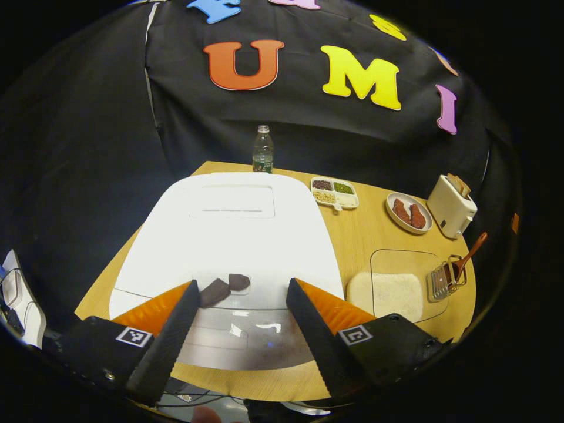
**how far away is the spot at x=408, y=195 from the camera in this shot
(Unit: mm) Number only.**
559

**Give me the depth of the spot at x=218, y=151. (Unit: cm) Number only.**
71.8

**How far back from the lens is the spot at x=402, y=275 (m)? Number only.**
0.308

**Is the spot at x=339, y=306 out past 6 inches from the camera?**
no

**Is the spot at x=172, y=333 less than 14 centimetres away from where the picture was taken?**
yes

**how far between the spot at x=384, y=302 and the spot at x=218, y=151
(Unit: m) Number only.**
0.795

